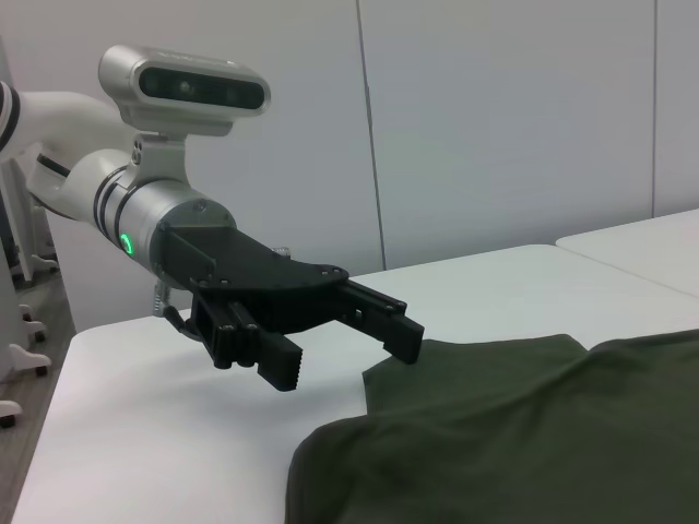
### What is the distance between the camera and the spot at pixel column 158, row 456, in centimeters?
47.1 centimeters

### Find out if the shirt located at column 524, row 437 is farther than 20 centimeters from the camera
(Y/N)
Y

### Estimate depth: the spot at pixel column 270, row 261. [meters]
0.400 meters

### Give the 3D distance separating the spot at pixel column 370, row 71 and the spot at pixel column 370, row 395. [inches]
18.2 inches

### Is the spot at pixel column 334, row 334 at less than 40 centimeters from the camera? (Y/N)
N

